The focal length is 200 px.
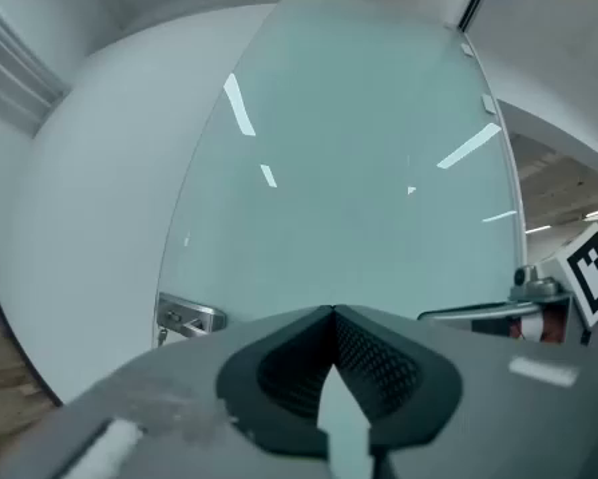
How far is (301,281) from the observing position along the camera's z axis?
0.423 meters

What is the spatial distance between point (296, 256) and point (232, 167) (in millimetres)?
256

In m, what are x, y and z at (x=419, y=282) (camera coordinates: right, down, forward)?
(0.261, 0.105, 0.405)

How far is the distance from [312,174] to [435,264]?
0.351 meters

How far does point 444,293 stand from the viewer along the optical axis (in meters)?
0.398

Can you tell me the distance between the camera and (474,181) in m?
0.411

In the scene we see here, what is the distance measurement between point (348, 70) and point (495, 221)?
617 millimetres

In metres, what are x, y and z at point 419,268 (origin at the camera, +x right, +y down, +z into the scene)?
(0.264, 0.072, 0.408)

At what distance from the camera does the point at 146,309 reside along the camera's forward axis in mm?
443

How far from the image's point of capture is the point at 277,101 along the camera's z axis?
0.463 m

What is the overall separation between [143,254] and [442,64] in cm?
111.3

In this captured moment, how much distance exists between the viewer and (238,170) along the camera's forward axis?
452 mm

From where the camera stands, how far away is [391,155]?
431 millimetres

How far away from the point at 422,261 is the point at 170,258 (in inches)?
22.49

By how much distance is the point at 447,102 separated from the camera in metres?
0.434

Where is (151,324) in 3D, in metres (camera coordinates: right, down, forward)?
(-0.356, 0.217, 0.440)

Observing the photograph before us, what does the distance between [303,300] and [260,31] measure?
35.17 inches

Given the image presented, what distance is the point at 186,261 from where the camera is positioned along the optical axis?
1.451 feet
